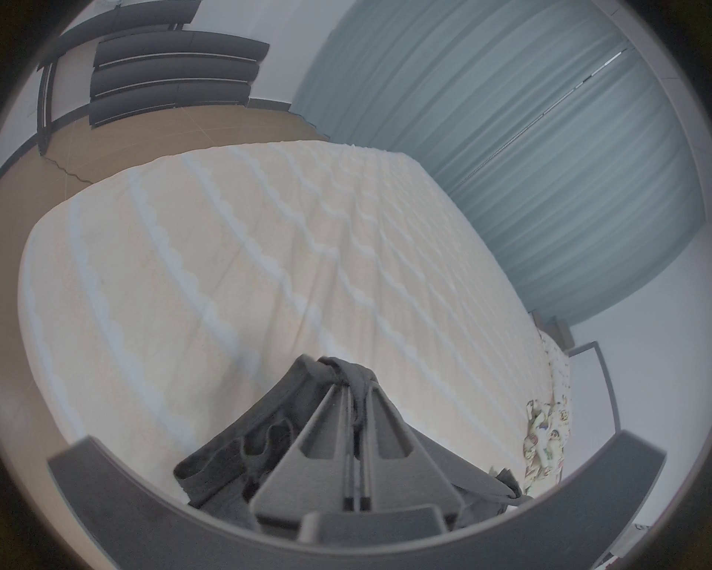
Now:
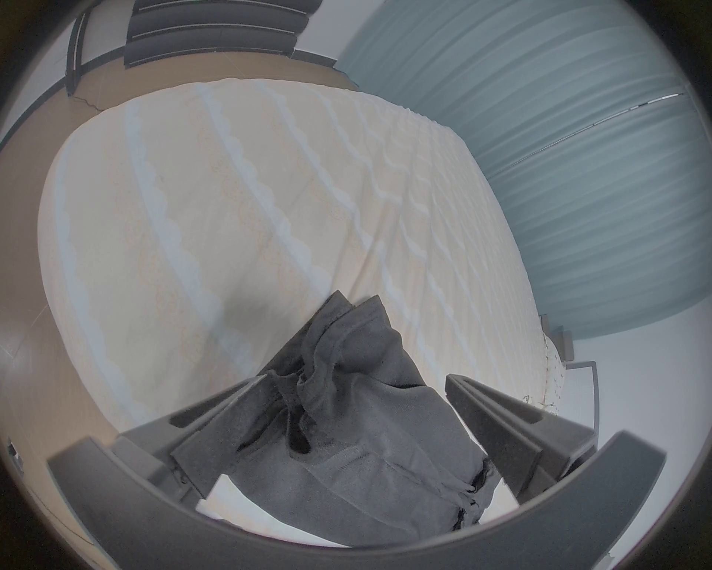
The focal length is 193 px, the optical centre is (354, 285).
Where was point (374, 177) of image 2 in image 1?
[308, 232]
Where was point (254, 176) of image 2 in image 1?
[180, 265]
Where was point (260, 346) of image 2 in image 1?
[201, 427]
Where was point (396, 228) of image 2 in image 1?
[335, 281]
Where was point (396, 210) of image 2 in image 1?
[334, 262]
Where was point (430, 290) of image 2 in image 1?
[383, 336]
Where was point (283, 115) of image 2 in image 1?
[208, 191]
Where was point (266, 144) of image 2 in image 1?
[191, 227]
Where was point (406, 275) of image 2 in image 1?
[351, 329]
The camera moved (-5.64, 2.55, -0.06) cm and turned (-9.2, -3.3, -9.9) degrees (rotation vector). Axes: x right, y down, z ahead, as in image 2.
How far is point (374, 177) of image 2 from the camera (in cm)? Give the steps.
Same point in image 1: (308, 232)
Lens distortion: too large to triangulate
Estimated depth ≈ 23.2 cm
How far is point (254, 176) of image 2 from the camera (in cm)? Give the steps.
Same point in image 1: (180, 265)
Lens distortion: too large to triangulate
Estimated depth ≈ 13.8 cm
